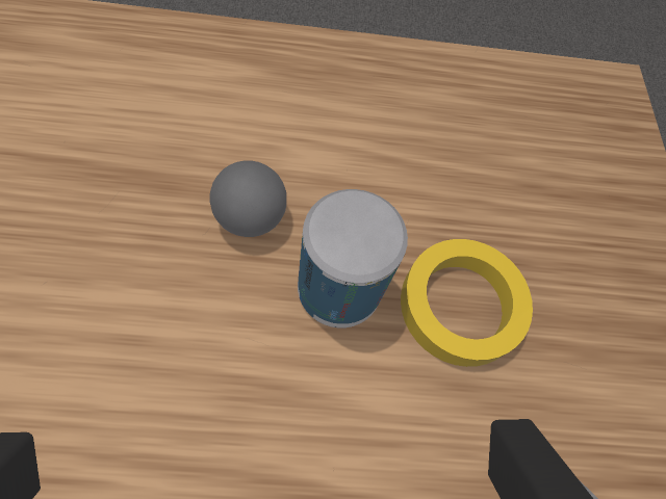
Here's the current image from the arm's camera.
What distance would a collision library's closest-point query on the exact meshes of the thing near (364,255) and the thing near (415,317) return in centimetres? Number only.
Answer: 1.9
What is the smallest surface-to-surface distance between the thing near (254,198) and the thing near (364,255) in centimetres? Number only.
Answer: 3.7
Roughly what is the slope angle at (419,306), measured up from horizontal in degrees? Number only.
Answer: 0
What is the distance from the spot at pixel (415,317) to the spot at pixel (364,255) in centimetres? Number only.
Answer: 10.4
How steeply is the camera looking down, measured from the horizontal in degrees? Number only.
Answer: 63
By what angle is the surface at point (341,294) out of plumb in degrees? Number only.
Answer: 0
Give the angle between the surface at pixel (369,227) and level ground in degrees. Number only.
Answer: 0
